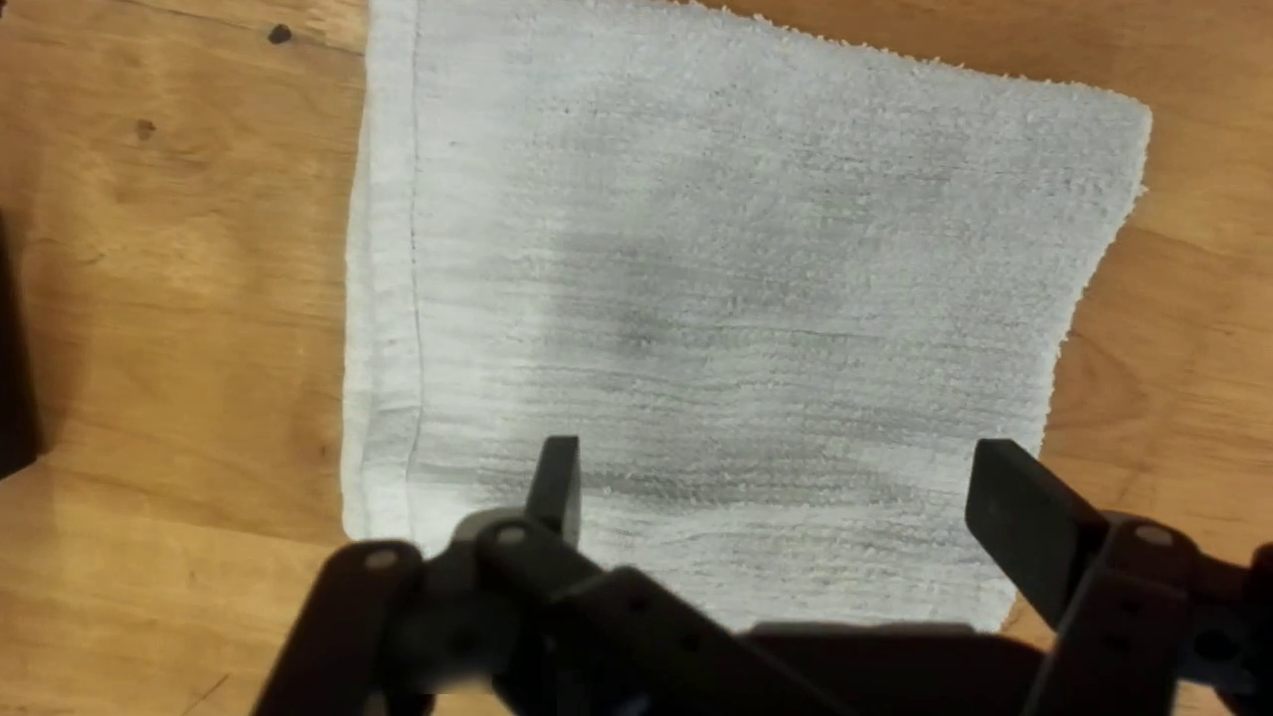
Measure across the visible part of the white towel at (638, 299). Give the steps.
True size ≈ 22.0 cm
Edge pixels: (349, 239), (1050, 385)
Apparent size = √((1050 - 349)² + (385 - 239)²) = 716 px
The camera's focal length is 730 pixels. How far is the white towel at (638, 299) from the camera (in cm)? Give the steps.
Depth = focal length · true size / apparent size = 730 · 22.0 / 716 = 22.4 cm
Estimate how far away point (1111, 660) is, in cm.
8.1
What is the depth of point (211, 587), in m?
0.24
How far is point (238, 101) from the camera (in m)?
0.21
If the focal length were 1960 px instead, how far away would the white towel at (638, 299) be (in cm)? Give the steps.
Depth = focal length · true size / apparent size = 1960 · 22.0 / 716 = 60.2 cm
